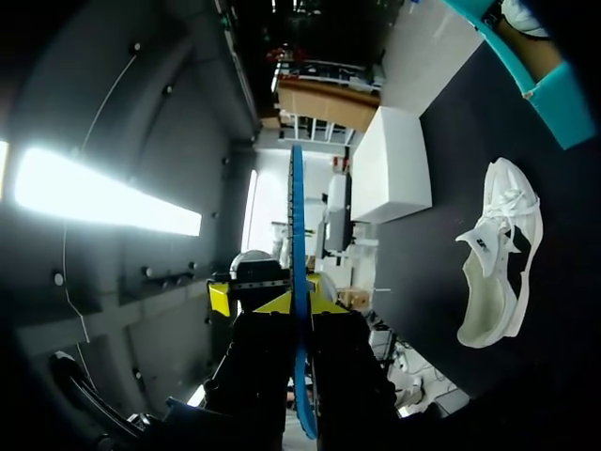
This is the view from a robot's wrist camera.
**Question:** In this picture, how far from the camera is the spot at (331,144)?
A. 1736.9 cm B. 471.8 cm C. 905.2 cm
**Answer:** B

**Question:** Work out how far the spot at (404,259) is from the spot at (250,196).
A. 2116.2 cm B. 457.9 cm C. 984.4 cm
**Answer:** B

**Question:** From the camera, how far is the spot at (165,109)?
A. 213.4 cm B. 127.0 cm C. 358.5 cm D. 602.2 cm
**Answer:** A

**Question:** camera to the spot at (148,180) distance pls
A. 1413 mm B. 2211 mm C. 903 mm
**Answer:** B

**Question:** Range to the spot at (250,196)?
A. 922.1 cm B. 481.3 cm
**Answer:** B

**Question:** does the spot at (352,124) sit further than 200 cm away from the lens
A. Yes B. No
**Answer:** A

